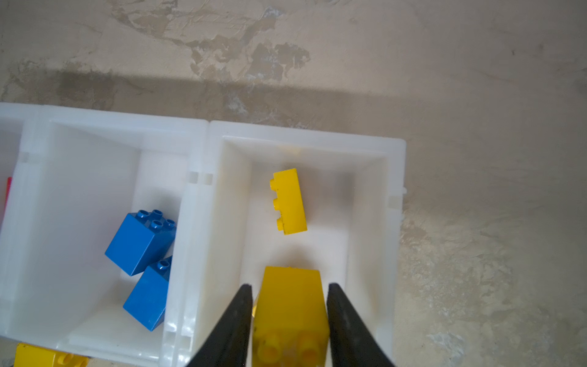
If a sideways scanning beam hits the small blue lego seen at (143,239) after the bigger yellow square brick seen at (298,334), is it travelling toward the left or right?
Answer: Left
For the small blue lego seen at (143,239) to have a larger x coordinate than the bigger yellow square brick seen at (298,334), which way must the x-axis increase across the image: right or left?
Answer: Left
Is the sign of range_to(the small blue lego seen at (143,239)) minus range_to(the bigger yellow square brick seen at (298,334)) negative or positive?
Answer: Positive
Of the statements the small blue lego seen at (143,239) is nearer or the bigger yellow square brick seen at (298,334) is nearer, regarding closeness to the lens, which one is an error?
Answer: The small blue lego is nearer
